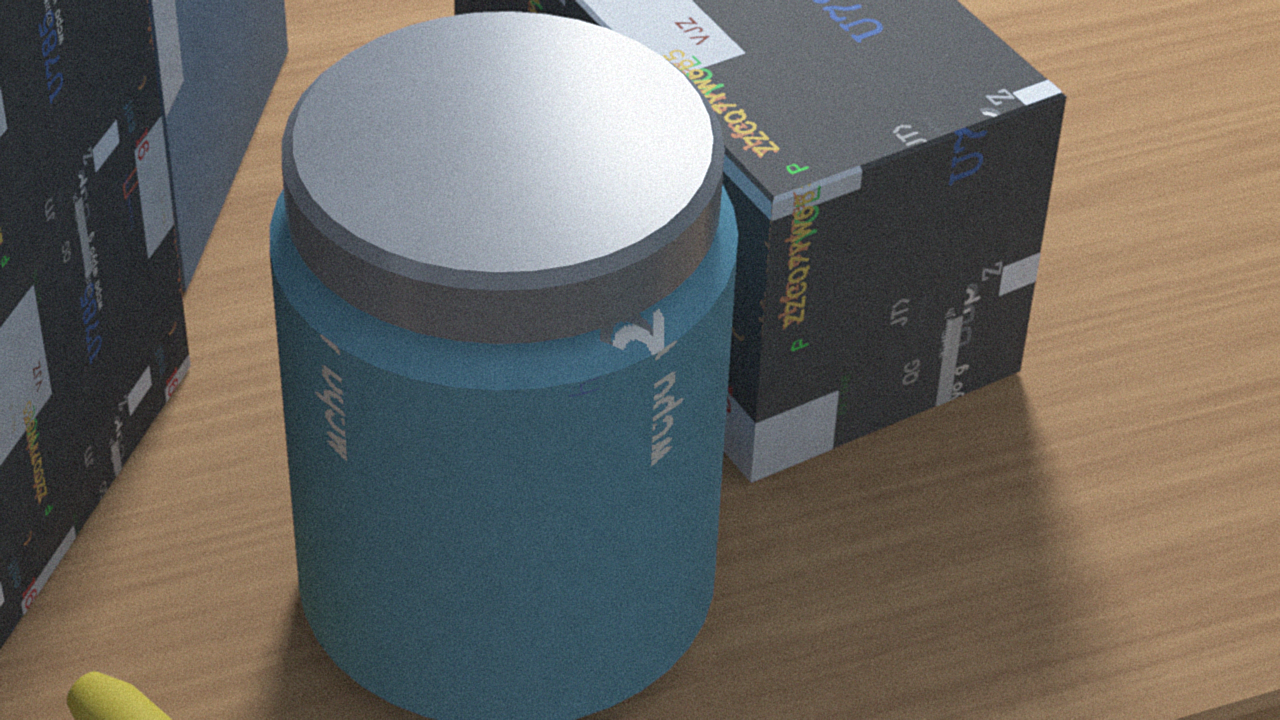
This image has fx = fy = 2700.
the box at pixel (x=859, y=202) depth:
49.5 centimetres.
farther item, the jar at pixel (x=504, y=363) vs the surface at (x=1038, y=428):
The surface at (x=1038, y=428).
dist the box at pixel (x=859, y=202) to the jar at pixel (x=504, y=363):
10.1 centimetres.
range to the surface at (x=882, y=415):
54.0 centimetres.
